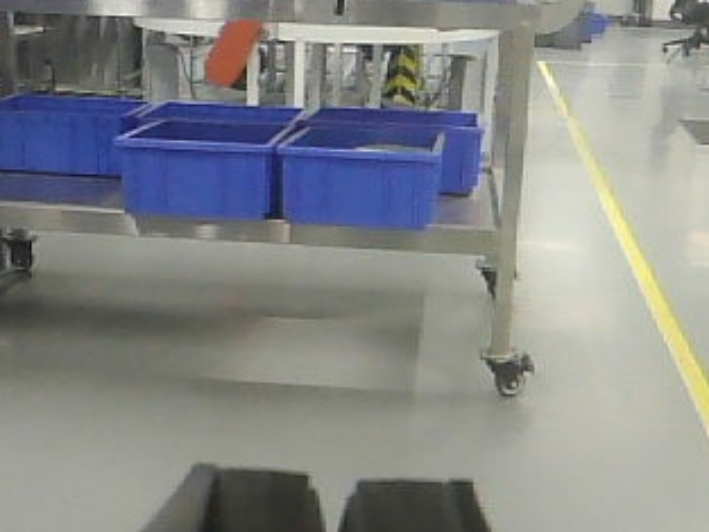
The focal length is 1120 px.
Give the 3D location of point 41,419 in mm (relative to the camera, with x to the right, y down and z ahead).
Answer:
(-654, 323, 2317)

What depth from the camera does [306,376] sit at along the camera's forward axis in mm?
2534

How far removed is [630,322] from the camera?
2956 mm

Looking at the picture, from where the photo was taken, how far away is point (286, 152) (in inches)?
92.78

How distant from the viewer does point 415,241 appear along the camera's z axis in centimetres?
240.0

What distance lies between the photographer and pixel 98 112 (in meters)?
2.837

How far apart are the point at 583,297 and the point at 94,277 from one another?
1381 millimetres

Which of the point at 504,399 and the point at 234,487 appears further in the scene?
the point at 504,399

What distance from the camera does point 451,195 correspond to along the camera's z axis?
2727 mm

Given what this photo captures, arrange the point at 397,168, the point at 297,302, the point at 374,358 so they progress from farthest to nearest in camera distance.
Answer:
the point at 297,302 → the point at 374,358 → the point at 397,168

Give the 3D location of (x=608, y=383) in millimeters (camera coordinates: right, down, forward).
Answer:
(575, 268, 2568)

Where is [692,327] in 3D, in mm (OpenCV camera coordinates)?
(871, 159, 2940)

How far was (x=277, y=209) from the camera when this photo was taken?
2.448 metres

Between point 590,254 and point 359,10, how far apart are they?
1477 millimetres

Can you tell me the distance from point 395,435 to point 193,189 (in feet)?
2.219

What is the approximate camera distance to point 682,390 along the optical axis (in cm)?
253.9

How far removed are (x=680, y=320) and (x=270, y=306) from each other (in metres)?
1.083

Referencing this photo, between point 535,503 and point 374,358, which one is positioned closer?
point 535,503

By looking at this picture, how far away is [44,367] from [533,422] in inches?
43.99

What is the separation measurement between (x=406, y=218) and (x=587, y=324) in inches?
30.81

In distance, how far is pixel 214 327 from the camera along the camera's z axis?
2815mm

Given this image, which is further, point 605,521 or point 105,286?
point 105,286

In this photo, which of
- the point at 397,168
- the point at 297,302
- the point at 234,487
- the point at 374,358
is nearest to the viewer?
the point at 234,487
